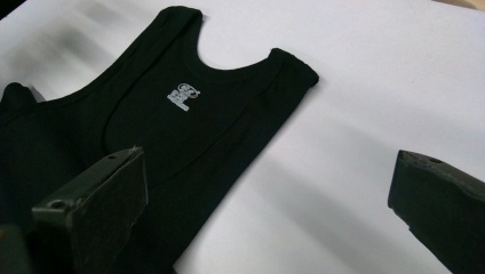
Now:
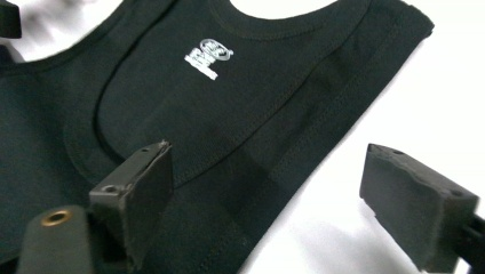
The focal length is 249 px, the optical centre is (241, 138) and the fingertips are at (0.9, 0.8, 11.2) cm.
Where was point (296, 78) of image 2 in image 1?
[238, 109]
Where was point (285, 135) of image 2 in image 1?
[230, 145]
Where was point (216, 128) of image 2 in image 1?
[188, 143]
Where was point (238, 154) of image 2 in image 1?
[201, 159]
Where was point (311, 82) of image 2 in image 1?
[247, 112]
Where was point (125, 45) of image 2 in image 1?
[124, 86]
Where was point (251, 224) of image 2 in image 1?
[208, 201]
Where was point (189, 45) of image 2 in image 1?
[170, 87]
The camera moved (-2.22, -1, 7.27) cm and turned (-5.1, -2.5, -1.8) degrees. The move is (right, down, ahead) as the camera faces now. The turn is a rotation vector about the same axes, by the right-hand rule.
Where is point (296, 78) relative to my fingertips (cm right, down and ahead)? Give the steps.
In image 1: (238, 109)
Lens distortion: small
Corrected for the turn = (238, 109) rotated by (5.1, 2.5, 1.8) degrees = (250, 86)
Parallax in x = 250 − 296 = -46 px
Pixels from centre = 250 − 241 = 9 px
Depth = (focal length × move right − pixels from centre × move ahead) / parallax = (249 × (-2.22) − 9 × 7.27) / (-46) = (-552.78 − 65.43) / (-46) = -618.21 / (-46) = 13.4 cm
Right of the camera = (x − centre x) × depth / focal length = (296 − 241) × 13.4 / 249 = 3.0 cm
Down from the camera = (y − centre y) × depth / focal length = (78 − 138) × 13.4 / 249 = -3.2 cm
From the fingertips = (right, down, depth) − fingertips = (3.0, -3.2, 13.4) − (0.9, 0.8, 11.2) = (2.1, -4.0, 2.2) cm
Would closing now pinch that exact spot? no
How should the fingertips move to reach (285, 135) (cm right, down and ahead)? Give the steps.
In image 1: (230, 145)
Lens distortion: small
Corrected for the turn = (230, 145) rotated by (5.1, 2.5, 1.8) degrees = (241, 123)
Parallax in x = 241 − 285 = -44 px
Pixels from centre = 241 − 241 = 0 px
Depth = (focal length × move right − pixels from centre × move ahead) / parallax = (249 × (-2.22) − 0 × 7.27) / (-44) = (-552.78 − 0) / (-44) = -552.78 / (-44) = 12.6 cm
Right of the camera = (x − centre x) × depth / focal length = (285 − 241) × 12.6 / 249 = 2.2 cm
Down from the camera = (y − centre y) × depth / focal length = (135 − 138) × 12.6 / 249 = -0.2 cm
From the fingertips = (right, down, depth) − fingertips = (2.2, -0.2, 12.6) − (0.9, 0.8, 11.2) = (1.3, -1.0, 1.4) cm
Would closing now pinch that exact spot? no
